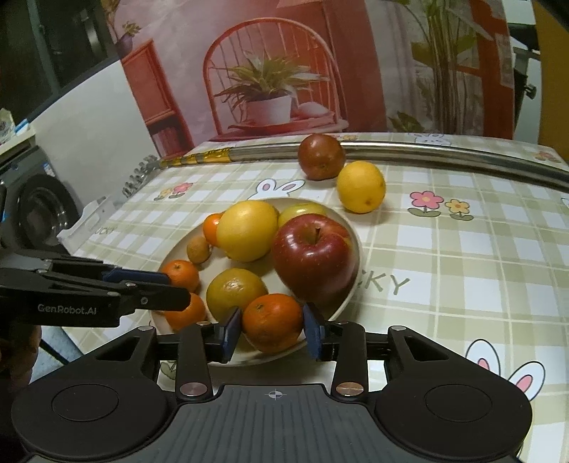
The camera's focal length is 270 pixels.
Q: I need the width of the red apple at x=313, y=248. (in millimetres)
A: 56 millimetres
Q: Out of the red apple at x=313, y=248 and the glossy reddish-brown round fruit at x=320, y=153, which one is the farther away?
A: The glossy reddish-brown round fruit
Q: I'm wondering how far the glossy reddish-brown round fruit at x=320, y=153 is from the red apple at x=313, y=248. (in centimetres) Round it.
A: 20 centimetres
